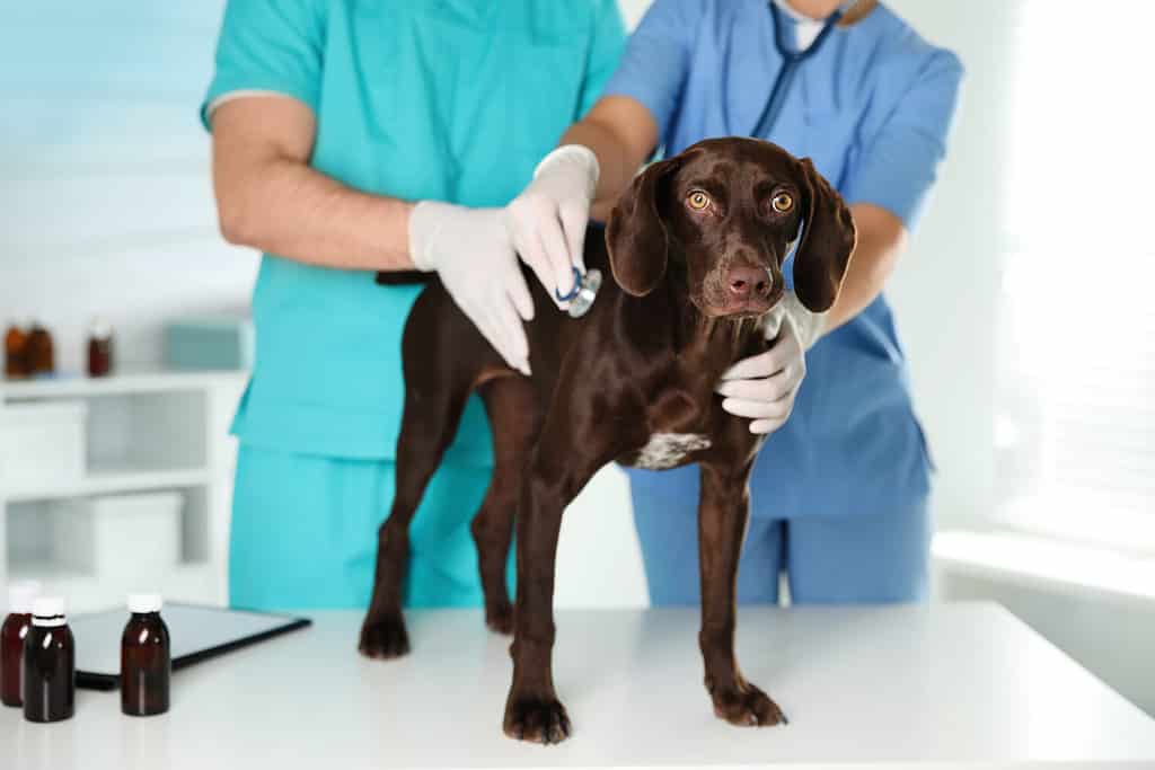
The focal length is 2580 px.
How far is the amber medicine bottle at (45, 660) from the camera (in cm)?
248.3
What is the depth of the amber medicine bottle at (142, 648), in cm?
250.4
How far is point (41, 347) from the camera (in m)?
5.445
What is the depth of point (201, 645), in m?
2.756
